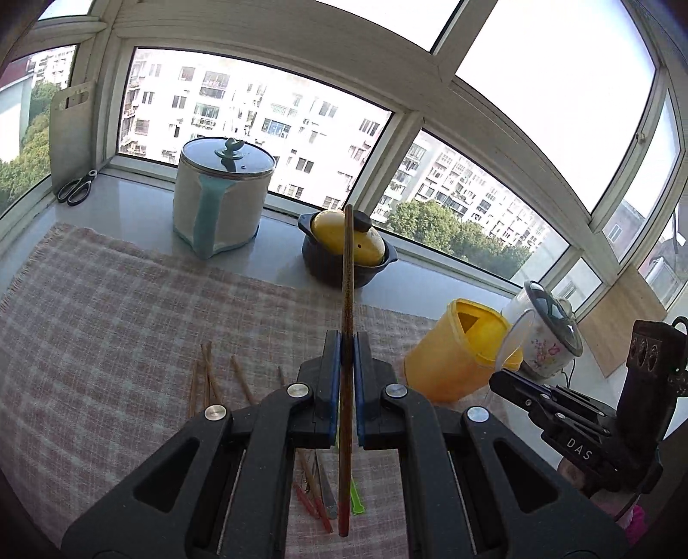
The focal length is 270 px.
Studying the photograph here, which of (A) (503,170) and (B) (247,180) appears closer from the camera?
(B) (247,180)

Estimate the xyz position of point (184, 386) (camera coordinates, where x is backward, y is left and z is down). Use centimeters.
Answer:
(-24.2, 18.4, 13.2)

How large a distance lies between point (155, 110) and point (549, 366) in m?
1.13

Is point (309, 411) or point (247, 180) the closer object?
point (309, 411)

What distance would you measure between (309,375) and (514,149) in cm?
65.5

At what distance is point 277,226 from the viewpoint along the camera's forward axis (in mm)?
551

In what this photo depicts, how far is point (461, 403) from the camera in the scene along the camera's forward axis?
394mm

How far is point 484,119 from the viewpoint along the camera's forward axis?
43.7 centimetres

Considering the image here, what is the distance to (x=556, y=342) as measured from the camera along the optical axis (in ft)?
1.52

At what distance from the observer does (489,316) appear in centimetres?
39.1

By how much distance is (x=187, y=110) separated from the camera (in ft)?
1.41

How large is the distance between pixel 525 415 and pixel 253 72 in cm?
93.7

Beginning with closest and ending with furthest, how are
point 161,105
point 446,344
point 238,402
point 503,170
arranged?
point 238,402 → point 446,344 → point 161,105 → point 503,170

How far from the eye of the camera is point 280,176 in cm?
57.2

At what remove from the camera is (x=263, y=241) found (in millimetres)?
494

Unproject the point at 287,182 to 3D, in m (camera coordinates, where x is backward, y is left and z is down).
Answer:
(-0.585, 0.134, -0.207)

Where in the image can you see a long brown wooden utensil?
(347,301)

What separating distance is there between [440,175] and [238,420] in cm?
66.2

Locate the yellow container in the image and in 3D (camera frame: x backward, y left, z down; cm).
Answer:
(456,361), at (-30.2, -14.1, 11.5)

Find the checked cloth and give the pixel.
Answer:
[108,310]
